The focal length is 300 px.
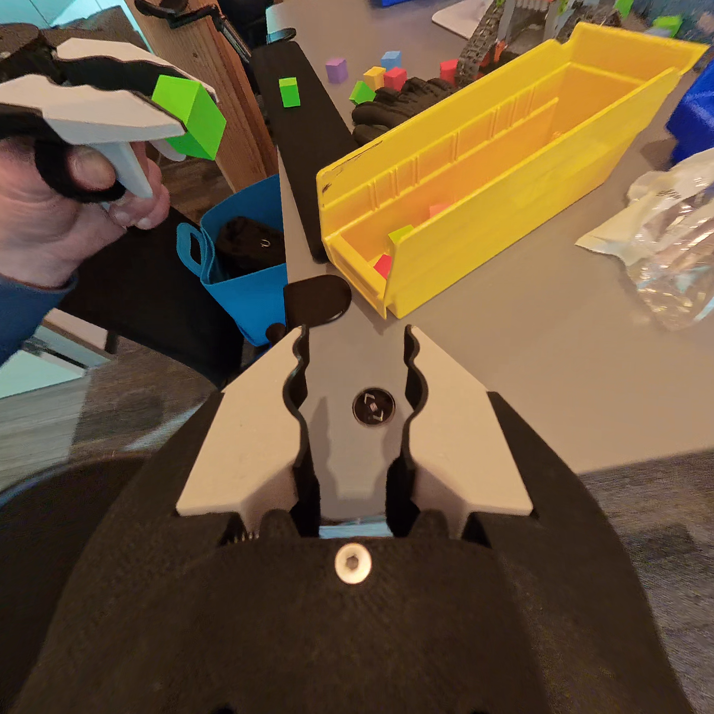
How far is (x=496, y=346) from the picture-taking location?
0.251 m

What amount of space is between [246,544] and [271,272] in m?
0.659

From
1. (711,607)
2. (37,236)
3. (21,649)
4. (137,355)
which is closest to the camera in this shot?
(21,649)

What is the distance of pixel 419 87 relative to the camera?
0.413 meters

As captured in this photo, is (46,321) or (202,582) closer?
(202,582)

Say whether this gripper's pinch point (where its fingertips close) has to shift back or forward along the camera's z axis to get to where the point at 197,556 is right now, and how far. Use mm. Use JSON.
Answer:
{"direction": "back", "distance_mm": 99}

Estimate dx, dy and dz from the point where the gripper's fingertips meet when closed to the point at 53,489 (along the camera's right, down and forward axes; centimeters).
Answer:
(-15.5, 8.2, 0.0)

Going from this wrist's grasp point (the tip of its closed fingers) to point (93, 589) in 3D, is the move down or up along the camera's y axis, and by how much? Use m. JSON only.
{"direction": "down", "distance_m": 0.053}

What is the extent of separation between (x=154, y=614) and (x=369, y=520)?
7.44 inches

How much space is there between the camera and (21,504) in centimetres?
14.9

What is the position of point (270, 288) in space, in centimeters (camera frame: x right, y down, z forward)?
(-20.1, -15.9, 69.2)

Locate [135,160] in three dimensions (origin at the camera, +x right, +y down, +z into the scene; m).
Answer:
(-0.132, -0.117, 0.179)

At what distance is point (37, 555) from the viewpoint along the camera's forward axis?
0.140 m

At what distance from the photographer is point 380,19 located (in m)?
0.619

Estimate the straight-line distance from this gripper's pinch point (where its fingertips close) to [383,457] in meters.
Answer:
0.119

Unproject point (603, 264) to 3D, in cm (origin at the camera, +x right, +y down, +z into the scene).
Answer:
(22.1, -8.3, 26.9)

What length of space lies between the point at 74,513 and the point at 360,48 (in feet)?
2.622

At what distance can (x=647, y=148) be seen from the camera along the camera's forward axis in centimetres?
32.4

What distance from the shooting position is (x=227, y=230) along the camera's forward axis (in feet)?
2.647

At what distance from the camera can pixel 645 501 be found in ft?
3.412

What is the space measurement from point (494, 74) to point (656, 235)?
189 mm

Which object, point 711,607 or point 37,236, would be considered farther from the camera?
point 711,607

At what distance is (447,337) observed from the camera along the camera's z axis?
263 mm

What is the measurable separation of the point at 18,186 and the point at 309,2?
96.1 cm

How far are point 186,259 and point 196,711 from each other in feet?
2.572

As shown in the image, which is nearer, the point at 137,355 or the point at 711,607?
the point at 711,607

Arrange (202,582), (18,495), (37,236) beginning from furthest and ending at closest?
1. (37,236)
2. (18,495)
3. (202,582)
